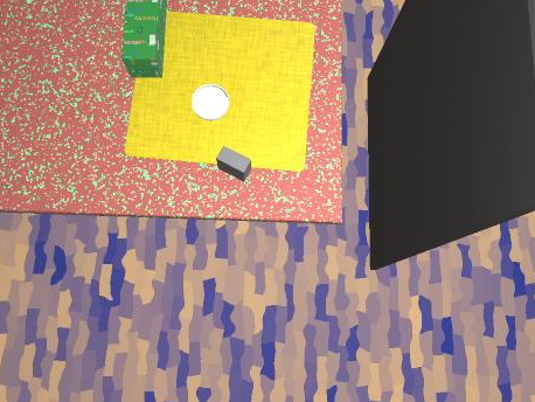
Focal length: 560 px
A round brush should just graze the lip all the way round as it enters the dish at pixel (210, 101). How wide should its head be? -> about 0.074 m
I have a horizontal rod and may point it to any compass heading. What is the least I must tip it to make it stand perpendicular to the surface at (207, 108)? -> about 90°
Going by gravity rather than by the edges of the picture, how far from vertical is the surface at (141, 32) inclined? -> about 90°
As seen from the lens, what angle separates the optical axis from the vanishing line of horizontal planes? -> about 78°
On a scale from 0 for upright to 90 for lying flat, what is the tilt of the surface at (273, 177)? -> about 89°
